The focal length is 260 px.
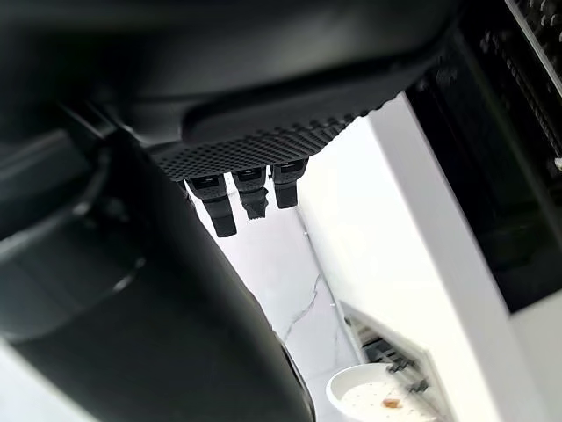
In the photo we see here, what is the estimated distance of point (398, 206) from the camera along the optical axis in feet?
0.76

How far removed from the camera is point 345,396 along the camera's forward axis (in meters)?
0.40

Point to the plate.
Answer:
[373,396]

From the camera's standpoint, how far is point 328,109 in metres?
0.07

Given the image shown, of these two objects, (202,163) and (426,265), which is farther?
(426,265)

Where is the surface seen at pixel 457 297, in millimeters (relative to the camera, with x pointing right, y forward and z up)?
(143, 214, -63)

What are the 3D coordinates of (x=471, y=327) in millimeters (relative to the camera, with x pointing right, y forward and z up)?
(154, 212, -87)

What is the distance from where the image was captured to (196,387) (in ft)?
0.21

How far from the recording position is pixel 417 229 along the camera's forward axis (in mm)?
219

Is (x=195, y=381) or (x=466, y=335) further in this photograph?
(x=466, y=335)

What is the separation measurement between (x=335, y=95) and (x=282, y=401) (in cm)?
8.5

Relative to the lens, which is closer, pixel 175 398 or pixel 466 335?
pixel 175 398

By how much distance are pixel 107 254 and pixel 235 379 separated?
1.75 inches

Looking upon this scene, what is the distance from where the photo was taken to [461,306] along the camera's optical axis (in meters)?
0.21

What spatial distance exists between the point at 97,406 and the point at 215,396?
0.083 feet

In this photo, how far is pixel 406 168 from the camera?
22.1cm

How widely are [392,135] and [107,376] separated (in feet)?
0.78

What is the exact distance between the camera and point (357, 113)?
0.250 feet
